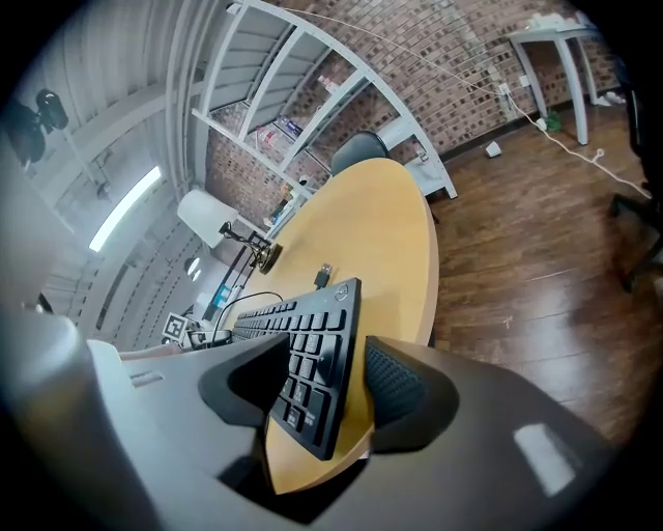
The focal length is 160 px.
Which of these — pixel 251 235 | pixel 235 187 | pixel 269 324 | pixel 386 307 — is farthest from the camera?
pixel 251 235

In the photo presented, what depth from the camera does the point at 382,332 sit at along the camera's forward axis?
0.104 m

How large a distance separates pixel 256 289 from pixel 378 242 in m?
0.518

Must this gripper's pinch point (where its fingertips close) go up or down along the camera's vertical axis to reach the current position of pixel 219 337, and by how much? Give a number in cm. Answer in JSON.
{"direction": "down", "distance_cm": 15.6}

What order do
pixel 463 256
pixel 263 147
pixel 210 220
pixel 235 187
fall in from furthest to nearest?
pixel 235 187
pixel 263 147
pixel 463 256
pixel 210 220

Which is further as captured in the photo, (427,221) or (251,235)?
(251,235)

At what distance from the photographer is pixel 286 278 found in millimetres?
339

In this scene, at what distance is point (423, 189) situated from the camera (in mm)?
955

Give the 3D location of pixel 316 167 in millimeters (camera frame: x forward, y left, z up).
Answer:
(1722, 143, 1093)

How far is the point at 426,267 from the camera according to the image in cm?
10.6

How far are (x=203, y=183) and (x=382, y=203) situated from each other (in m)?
3.628

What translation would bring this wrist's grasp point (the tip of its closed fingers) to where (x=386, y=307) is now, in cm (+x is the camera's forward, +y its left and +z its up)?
(0.7, -5.2, 1.6)

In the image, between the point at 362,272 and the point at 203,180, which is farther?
the point at 203,180

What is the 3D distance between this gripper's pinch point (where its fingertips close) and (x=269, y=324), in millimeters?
120

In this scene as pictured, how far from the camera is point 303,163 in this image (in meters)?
1.717

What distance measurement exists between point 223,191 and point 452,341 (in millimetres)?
3604

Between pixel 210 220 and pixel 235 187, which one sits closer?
pixel 210 220

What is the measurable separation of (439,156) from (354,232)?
1.655 m

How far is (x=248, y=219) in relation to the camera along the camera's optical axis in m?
3.048

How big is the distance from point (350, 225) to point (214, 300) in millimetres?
2037

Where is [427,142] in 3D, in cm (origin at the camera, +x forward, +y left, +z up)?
(71.1, -58.5, 68.8)

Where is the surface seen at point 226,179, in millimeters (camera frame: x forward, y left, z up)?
(2242, 1743, 1349)

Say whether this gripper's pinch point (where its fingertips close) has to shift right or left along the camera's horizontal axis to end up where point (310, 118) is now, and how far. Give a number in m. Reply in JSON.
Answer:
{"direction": "left", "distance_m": 0.173}

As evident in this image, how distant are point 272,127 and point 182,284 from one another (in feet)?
16.992

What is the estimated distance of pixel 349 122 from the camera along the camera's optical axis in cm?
119.8

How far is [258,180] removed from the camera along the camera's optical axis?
212.3cm

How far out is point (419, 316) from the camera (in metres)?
0.091
